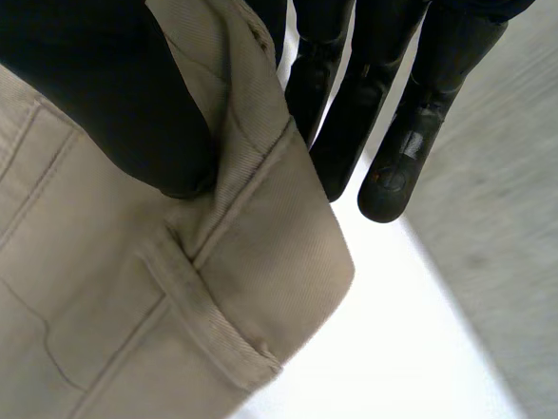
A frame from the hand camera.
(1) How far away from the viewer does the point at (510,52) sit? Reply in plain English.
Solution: Roughly 602 mm.
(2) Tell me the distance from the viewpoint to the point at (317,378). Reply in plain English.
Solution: Estimated at 362 mm.
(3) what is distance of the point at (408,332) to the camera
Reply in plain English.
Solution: Around 513 mm.
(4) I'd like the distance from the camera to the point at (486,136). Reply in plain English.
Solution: Depth: 630 mm.
